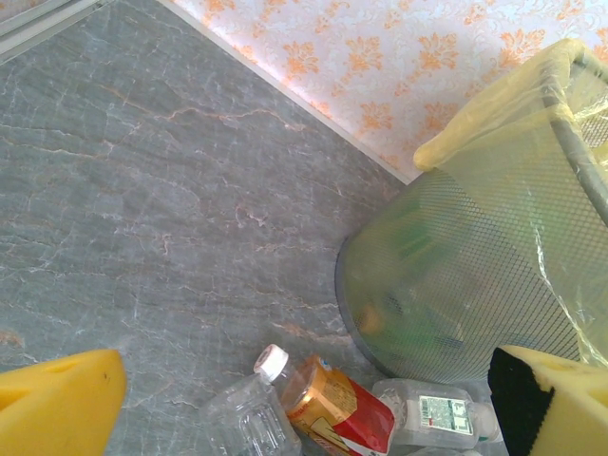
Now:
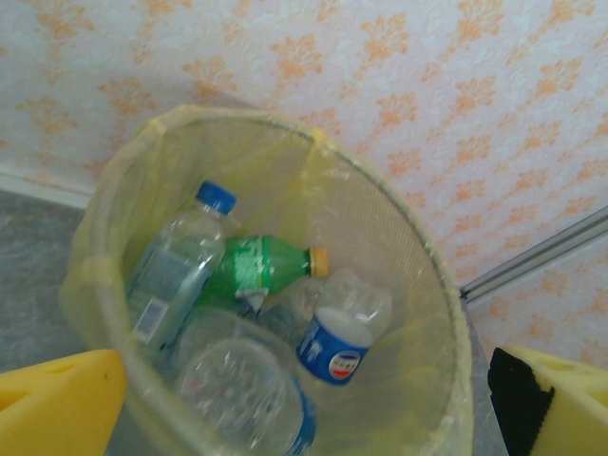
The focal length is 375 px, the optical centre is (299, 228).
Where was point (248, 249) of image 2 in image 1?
hidden
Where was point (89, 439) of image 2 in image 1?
on the gripper
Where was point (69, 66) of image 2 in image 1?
[410, 16]
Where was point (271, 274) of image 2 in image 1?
hidden
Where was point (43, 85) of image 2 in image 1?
[378, 28]
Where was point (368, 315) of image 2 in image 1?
out of view
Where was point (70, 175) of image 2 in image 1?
[345, 110]
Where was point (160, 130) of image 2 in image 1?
[572, 48]
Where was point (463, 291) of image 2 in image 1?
out of view
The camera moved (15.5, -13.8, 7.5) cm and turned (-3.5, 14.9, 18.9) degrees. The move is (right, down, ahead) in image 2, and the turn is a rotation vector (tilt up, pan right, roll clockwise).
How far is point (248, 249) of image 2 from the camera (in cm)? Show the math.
In image 1: hidden, so can't triangulate
Depth ≈ 35.9 cm
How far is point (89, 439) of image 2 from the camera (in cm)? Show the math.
In image 1: it moves with the camera, so can't triangulate
Depth ≈ 8.2 cm
